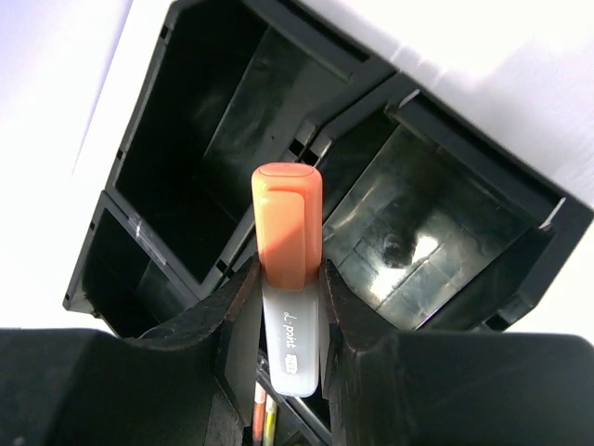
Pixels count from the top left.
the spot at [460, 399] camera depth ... 1.2in
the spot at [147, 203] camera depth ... 10.4in
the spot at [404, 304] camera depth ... 9.9in
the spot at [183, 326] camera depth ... 3.1in
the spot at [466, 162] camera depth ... 7.1in
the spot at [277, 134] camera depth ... 10.9in
